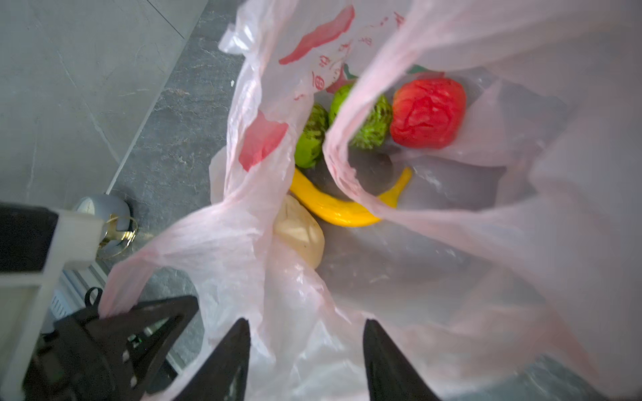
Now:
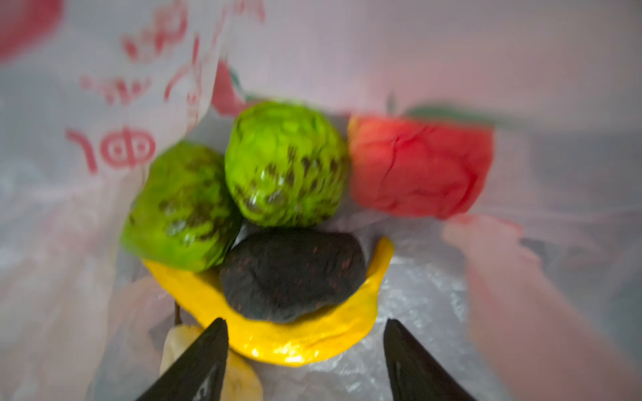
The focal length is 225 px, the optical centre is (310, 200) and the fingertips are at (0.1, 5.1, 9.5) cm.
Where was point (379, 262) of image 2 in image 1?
[402, 177]
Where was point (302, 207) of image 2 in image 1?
[362, 134]
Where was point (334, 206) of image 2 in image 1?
[381, 139]
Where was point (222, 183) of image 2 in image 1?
[325, 117]
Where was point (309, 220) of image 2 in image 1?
[365, 144]
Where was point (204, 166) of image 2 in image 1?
[320, 108]
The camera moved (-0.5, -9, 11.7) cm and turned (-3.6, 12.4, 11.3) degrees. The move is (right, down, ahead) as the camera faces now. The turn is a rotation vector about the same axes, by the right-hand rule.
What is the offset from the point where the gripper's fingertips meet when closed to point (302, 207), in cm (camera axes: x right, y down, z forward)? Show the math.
Same point in image 1: (362, 134)
Lens distortion: small, but non-square pixels can throw off triangulation
Depth ≈ 11.7 cm
Right of the camera = (x − centre x) × depth / focal length = (302 − 310) × 11.7 / 225 = -0.4 cm
Down from the camera = (y − centre y) × depth / focal length = (207 − 200) × 11.7 / 225 = 0.4 cm
From the fingertips = (right, down, depth) − fingertips = (-0.4, 0.4, 11.7) − (0.1, 5.1, 9.5) = (-0.5, -4.7, 2.2) cm
If I closed now, would that point be between the fingertips? no
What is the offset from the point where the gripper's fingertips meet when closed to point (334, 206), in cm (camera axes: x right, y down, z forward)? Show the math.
Same point in image 1: (381, 139)
Lens distortion: small, but non-square pixels can throw off triangulation
Depth ≈ 13.1 cm
Right of the camera = (x − centre x) × depth / focal length = (334 − 310) × 13.1 / 225 = 1.4 cm
Down from the camera = (y − centre y) × depth / focal length = (206 − 200) × 13.1 / 225 = 0.3 cm
From the fingertips = (right, down, depth) − fingertips = (1.4, 0.3, 13.1) − (0.1, 5.1, 9.5) = (1.3, -4.8, 3.6) cm
If I closed now, would that point be between the fingertips? no
